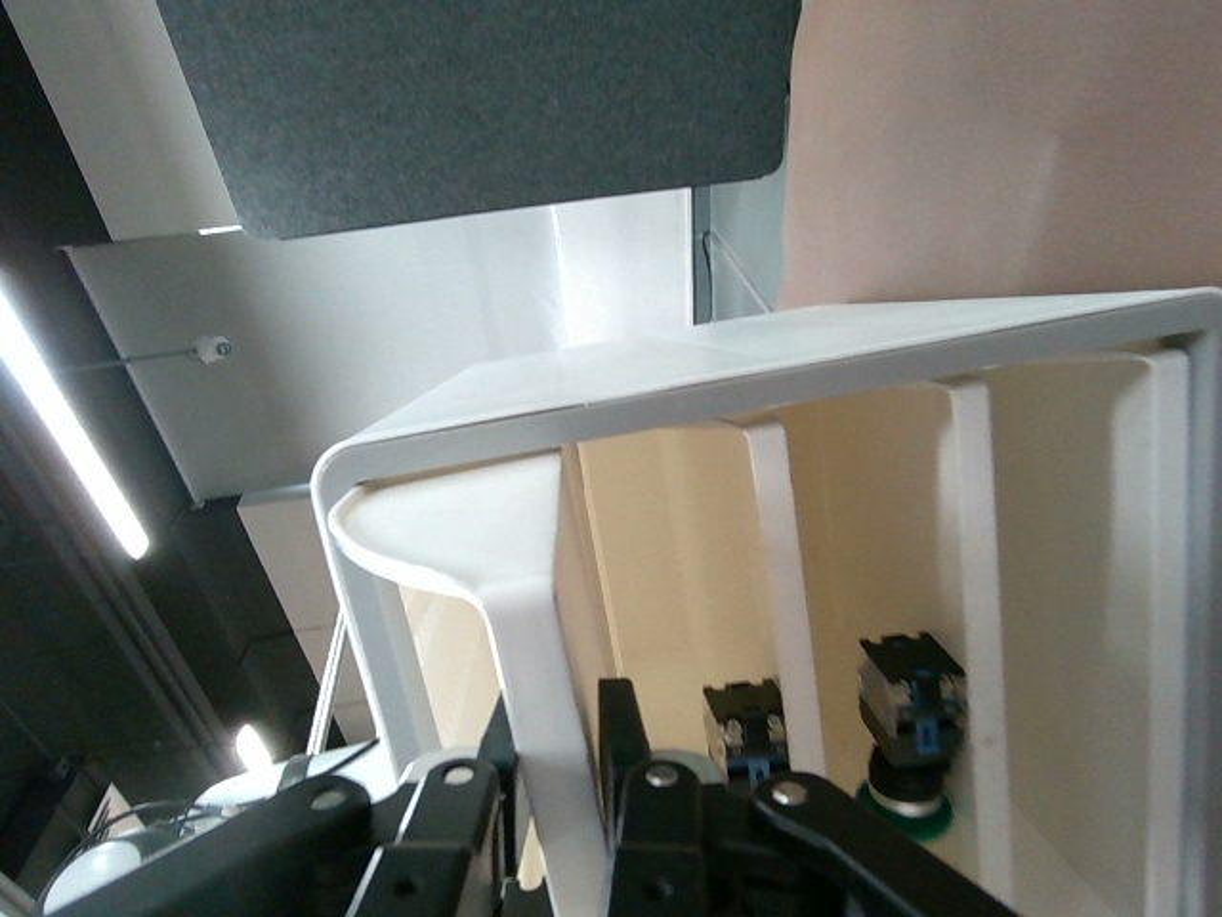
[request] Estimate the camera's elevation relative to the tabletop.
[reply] It's 22.3 cm up.
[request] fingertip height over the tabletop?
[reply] The tips are 23.1 cm up.
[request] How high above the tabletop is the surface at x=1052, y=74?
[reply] It's 0.0 cm up.
